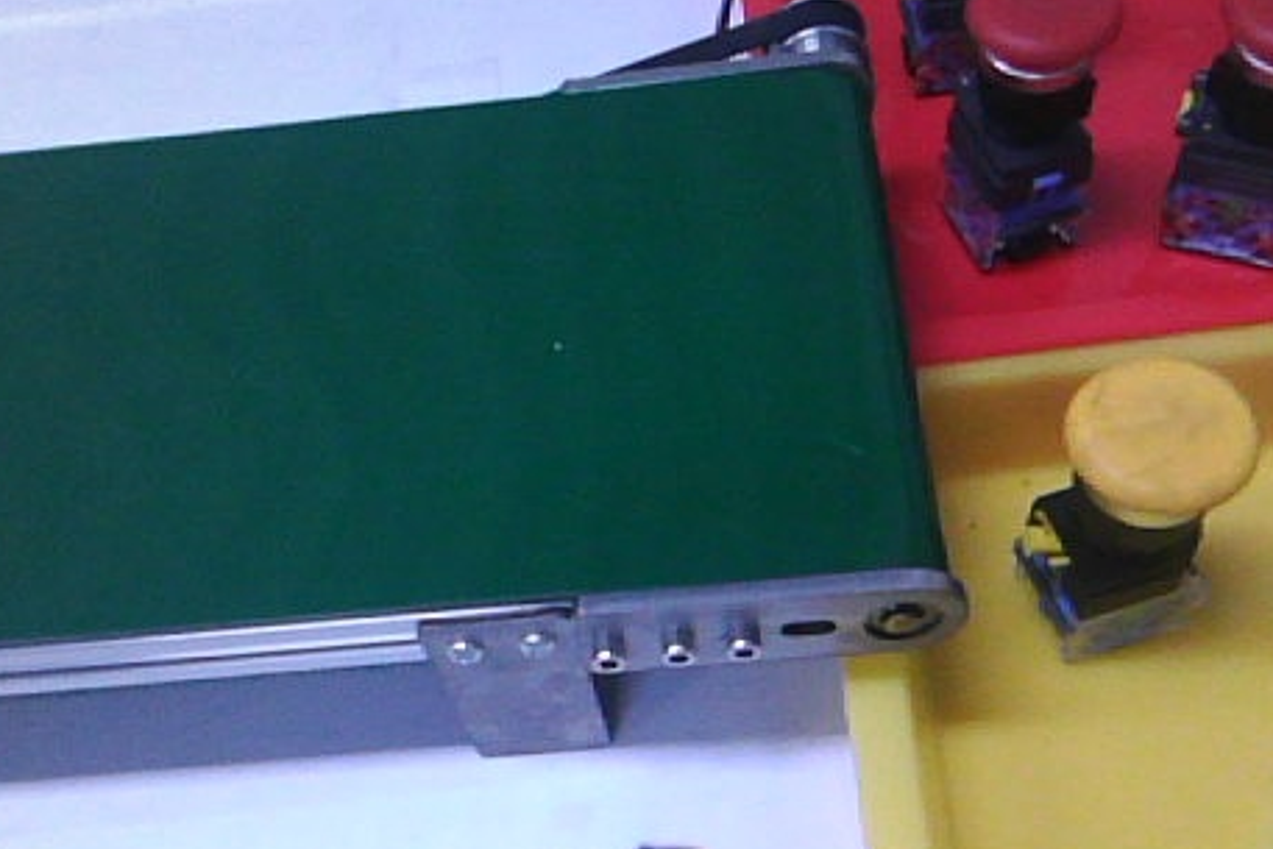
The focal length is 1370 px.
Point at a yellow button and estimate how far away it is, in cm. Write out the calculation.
Pixel: (1162, 435)
Edges: (1086, 486), (1235, 388)
Apparent size = √((1235 − 1086)² + (486 − 388)²) = 178 px
Real size ≈ 3.7 cm
Depth = focal length × real size / apparent size = 1370 × 3.7 / 178 = 28.5 cm
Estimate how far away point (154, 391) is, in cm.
32.1
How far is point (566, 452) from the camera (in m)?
0.30
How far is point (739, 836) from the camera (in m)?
0.33
